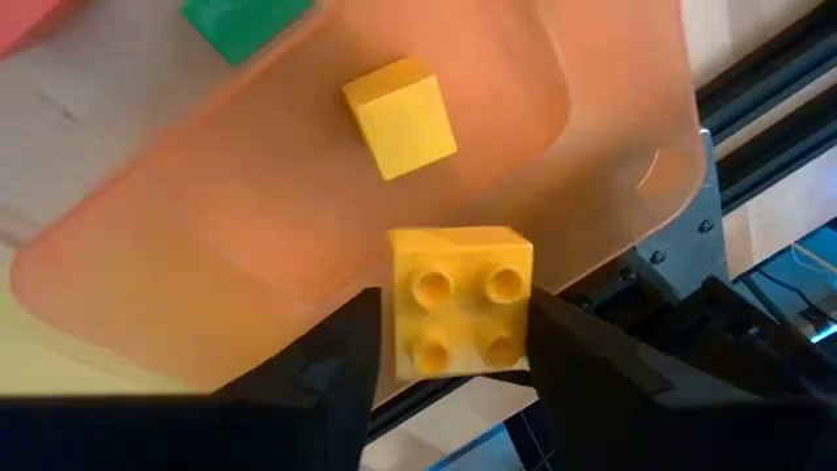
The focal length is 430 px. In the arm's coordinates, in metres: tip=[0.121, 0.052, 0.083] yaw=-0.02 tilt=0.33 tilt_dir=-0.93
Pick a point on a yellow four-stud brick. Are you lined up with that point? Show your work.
Yellow four-stud brick: at (461, 304)
Spot straight below the gripper: (461, 309)
Offset right in the picture ~ -0.004 m
Offset up in the picture ~ 0.012 m
Picture right, in the arm's axes = (cos(yaw), sin(yaw)) = (cos(-0.02), sin(-0.02)) = (1.000, -0.020)
Picture up, in the arm's axes = (-sin(yaw), cos(yaw)) = (0.020, 1.000)
Move = offset right * picture right + offset up * picture up = -0.004 * (1.000, -0.020) + 0.012 * (0.020, 1.000) = (-0.004, 0.012) m
New position = tip + move = (0.121, 0.052) + (-0.004, 0.012) = (0.117, 0.064) m
Length of the move = sqrt((-0.004)**2 + 0.012**2) = 0.013 m
Lined up (within 0.02 m)? 0.013 < 0.02, so yes
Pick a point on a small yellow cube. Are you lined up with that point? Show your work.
Small yellow cube: at (398, 118)
Spot straight below the gripper: (461, 309)
Offset right in the picture ~ -0.006 m
Offset up in the picture ~ 0.029 m
Picture right, in the arm's axes = (cos(yaw), sin(yaw)) = (cos(-0.02), sin(-0.02)) = (1.000, -0.020)
Picture up, in the arm's axes = (-sin(yaw), cos(yaw)) = (0.020, 1.000)
Move = offset right * picture right + offset up * picture up = -0.006 * (1.000, -0.020) + 0.029 * (0.020, 1.000) = (-0.005, 0.029) m
New position = tip + move = (0.121, 0.052) + (-0.005, 0.029) = (0.116, 0.081) m
Length of the move = sqrt((-0.005)**2 + 0.029**2) = 0.029 m
Lined up (within 0.02 m)? 0.029 >= 0.02, so no
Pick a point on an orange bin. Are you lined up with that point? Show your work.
Orange bin: at (196, 249)
Spot straight below the gripper: (461, 309)
Offset right in the picture ~ -0.094 m
Offset up in the picture ~ -0.036 m (measured in the arm's xy plane; from this camera angle, the point appears above the landing spot)
Picture right, in the arm's axes = (cos(yaw), sin(yaw)) = (cos(-0.02), sin(-0.02)) = (1.000, -0.020)
Picture up, in the arm's axes = (-sin(yaw), cos(yaw)) = (0.020, 1.000)
Move = offset right * picture right + offset up * picture up = -0.094 * (1.000, -0.020) + (-0.036) * (0.020, 1.000) = (-0.095, -0.034) m
New position = tip + move = (0.121, 0.052) + (-0.095, -0.034) = (0.026, 0.018) m
Length of the move = sqrt((-0.095)**2 + (-0.034)**2) = 0.101 m
Lined up (within 0.02 m)? 0.101 >= 0.02, so no
